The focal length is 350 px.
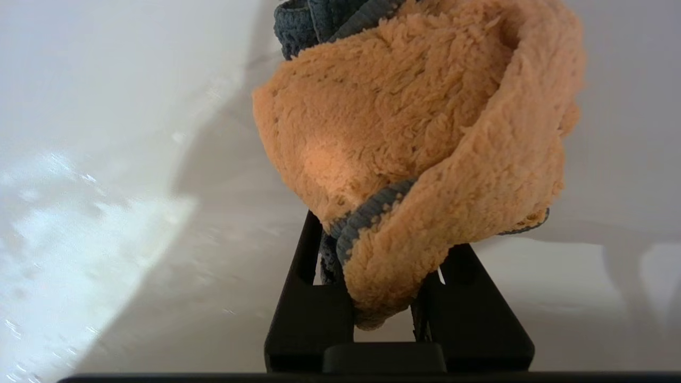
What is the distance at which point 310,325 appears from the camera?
0.074 m

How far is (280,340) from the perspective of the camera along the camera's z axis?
0.233ft

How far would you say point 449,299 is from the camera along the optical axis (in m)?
0.078

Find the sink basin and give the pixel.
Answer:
[106, 159]

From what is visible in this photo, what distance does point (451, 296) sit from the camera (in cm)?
7.9

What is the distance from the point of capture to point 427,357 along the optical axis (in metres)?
0.061

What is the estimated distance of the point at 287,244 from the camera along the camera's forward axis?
0.152m

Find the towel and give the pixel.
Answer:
[420,143]

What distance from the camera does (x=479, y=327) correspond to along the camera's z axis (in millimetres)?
72
